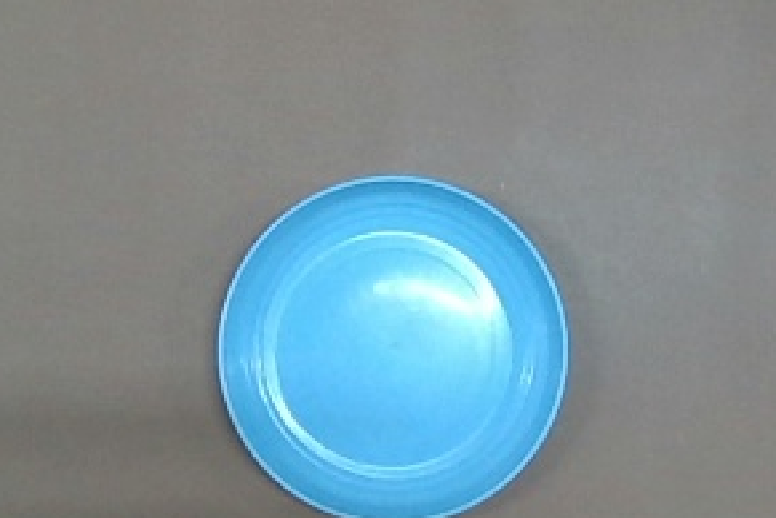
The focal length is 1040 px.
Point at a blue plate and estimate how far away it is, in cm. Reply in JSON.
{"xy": [393, 337], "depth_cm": 60.2}
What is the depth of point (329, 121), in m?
0.607
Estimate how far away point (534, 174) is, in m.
0.608
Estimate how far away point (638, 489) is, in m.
0.606
